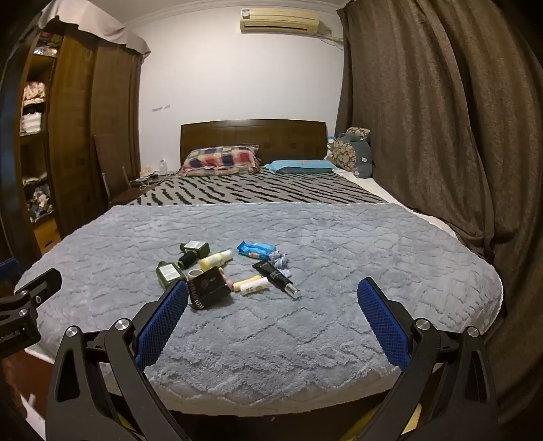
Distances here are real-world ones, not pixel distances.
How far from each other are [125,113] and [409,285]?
247.5 centimetres

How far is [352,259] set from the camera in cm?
47.6

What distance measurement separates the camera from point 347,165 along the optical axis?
1.720m

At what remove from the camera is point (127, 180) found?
1.619 metres

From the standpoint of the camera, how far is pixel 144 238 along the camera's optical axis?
22.45 inches

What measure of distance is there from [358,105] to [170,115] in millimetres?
1898

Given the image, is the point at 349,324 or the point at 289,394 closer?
the point at 289,394

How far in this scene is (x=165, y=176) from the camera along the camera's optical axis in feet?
6.146

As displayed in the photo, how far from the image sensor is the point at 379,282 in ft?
1.265

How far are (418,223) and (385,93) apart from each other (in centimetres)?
100.9

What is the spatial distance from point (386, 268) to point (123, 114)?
2371 millimetres

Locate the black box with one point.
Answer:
(207, 288)

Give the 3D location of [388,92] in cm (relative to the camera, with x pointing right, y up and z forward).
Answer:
(79.8, 89.1, 105.2)

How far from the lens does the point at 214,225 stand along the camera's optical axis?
68.0 centimetres

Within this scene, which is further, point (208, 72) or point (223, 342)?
point (208, 72)

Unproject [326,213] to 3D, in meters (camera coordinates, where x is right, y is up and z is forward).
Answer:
(0.214, 0.037, 0.785)

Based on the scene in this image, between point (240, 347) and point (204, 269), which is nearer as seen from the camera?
point (240, 347)

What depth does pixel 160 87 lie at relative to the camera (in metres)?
1.658
